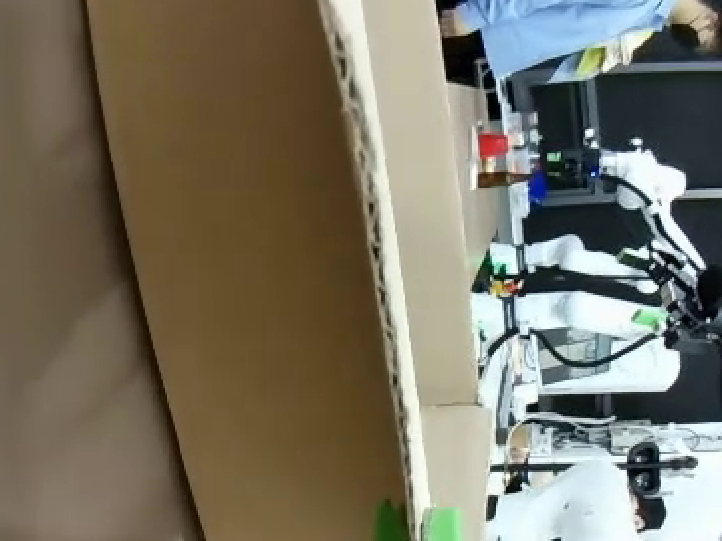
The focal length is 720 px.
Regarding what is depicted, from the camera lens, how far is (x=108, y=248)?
245 mm

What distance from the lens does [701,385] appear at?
505.0 centimetres

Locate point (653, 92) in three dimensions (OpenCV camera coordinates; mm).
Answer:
(1942, -1243, 4490)

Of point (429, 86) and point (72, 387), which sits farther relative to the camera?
point (429, 86)

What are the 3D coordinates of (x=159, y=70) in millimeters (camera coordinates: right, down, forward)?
(-63, -64, 215)

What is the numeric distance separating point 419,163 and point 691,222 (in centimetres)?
482.0

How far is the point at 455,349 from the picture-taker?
43.0cm

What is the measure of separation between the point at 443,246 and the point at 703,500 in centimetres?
496.6

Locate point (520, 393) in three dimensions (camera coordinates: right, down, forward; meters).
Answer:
(0.711, 0.540, 3.115)

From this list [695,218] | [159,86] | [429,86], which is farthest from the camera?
[695,218]

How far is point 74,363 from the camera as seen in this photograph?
23.0 cm

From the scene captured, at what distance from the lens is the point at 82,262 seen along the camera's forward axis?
0.783 ft

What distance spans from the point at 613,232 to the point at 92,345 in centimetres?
499.7

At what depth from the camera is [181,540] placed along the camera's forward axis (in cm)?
27.7

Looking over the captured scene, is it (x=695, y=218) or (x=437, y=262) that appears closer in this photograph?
(x=437, y=262)

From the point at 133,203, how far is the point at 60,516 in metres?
0.107

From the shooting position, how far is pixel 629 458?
2050mm

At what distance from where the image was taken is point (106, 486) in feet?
0.780

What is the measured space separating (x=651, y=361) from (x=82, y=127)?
4.655 metres

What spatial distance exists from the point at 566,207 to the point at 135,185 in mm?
4947

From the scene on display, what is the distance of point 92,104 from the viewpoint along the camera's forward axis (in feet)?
0.781

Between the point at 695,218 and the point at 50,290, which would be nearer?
the point at 50,290

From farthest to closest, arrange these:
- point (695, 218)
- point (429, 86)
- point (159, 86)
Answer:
point (695, 218) > point (429, 86) > point (159, 86)
